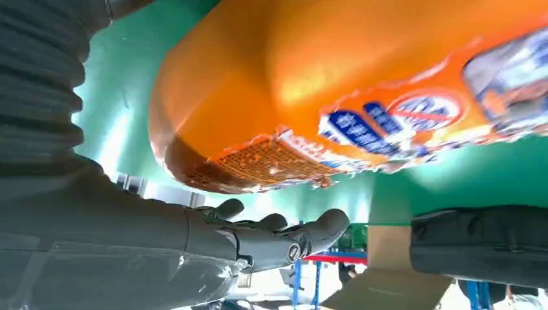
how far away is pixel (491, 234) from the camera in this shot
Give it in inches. Looks like 15.0 inches.
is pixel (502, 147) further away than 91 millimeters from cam Yes.
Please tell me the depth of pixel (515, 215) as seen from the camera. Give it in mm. Around 371 millimeters.
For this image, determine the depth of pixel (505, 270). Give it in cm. Depth: 36.9 centimeters.
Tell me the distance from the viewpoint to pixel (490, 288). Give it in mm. 2182 millimeters from the camera.
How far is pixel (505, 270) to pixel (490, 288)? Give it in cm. That's roughly 245.5 centimeters.
